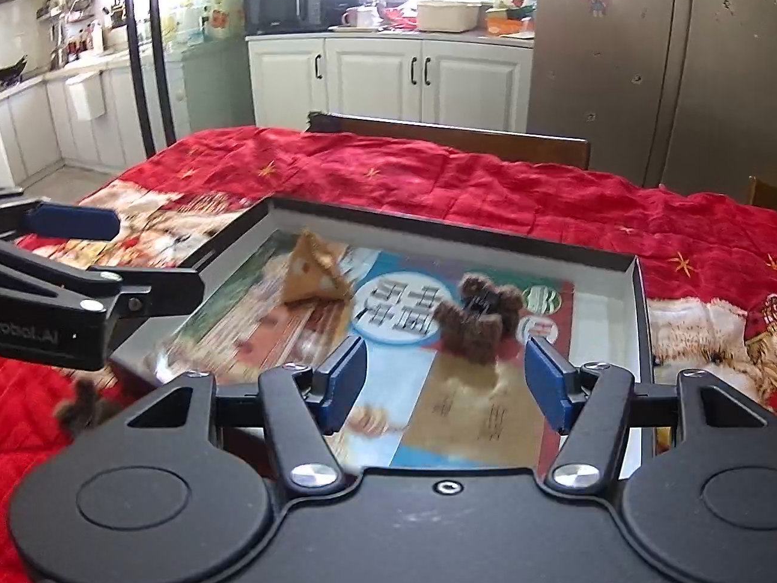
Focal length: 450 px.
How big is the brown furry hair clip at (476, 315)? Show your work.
Actual size ≈ 5.2 cm
Edges: (463, 355), (489, 279)
Size in pixels = √((489 − 463)² + (355 − 279)²) = 80 px
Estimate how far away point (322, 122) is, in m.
0.704
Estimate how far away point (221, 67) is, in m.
1.929
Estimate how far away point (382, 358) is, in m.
0.272
